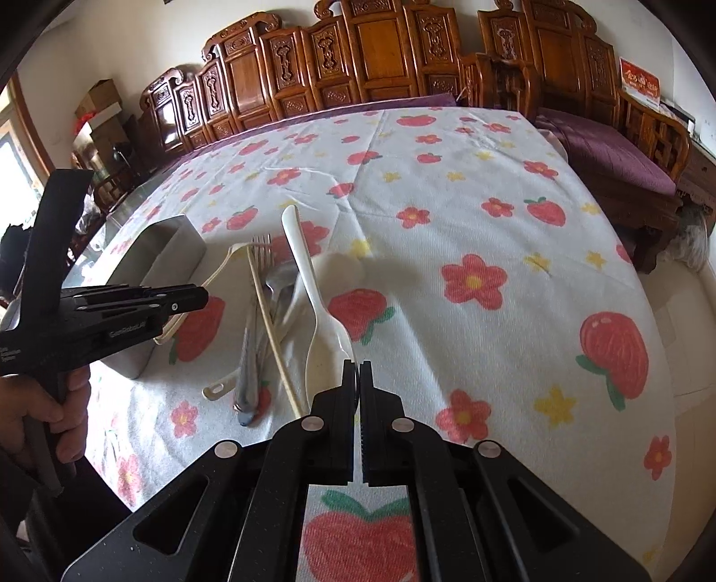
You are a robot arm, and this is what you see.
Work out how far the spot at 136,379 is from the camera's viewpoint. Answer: 8.5 inches
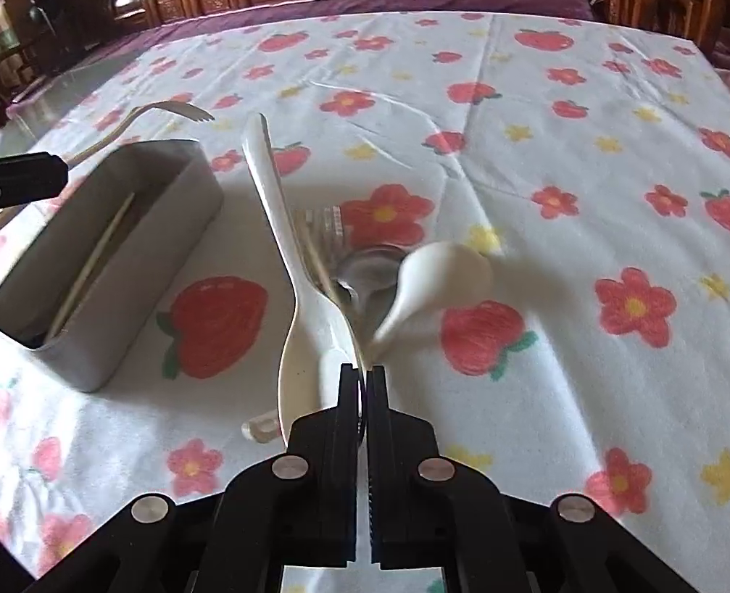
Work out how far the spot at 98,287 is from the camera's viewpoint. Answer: 9.4 inches
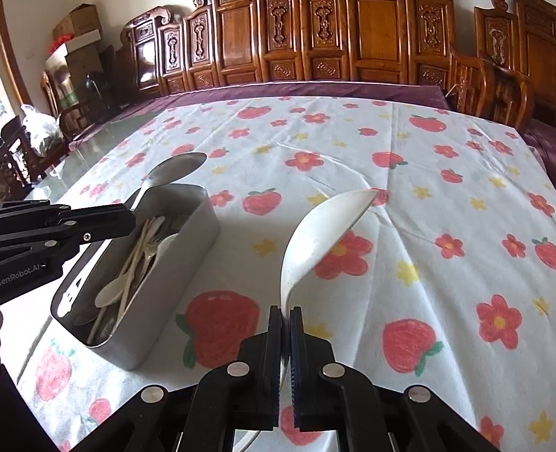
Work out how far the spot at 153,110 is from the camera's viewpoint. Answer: 50.4 inches
